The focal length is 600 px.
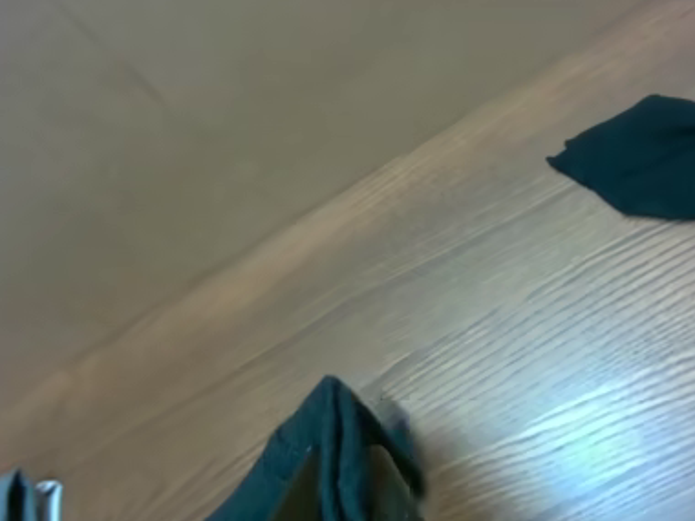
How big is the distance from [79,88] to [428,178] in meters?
0.399

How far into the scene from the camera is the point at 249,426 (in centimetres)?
69.6

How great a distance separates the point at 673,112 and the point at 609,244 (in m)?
0.152

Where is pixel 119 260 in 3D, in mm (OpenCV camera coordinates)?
(-287, 0, 747)

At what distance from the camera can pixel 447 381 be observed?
0.609 metres

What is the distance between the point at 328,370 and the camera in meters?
0.679

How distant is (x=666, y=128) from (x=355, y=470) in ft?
2.065

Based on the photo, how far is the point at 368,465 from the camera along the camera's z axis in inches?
3.23

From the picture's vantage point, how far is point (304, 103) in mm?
645

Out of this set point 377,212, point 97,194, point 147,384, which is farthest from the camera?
point 147,384

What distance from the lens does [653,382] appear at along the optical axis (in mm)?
521

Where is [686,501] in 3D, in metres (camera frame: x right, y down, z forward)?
(0.272, 0.193, 0.472)

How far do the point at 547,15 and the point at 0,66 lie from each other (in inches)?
21.67

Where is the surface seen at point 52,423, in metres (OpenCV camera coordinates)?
(-0.427, 0.235, 0.852)

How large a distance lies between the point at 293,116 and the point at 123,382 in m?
0.447

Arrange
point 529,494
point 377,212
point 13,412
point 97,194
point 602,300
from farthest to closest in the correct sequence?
point 13,412 > point 377,212 > point 97,194 > point 602,300 > point 529,494

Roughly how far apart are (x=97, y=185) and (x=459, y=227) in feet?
1.325

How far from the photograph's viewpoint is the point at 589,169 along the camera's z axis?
24.82 inches

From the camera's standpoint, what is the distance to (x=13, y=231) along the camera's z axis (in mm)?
651

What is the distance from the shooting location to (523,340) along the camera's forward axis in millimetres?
589

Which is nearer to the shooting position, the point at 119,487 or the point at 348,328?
the point at 348,328

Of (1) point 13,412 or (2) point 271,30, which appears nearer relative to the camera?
(2) point 271,30

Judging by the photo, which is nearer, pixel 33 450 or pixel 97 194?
pixel 97 194
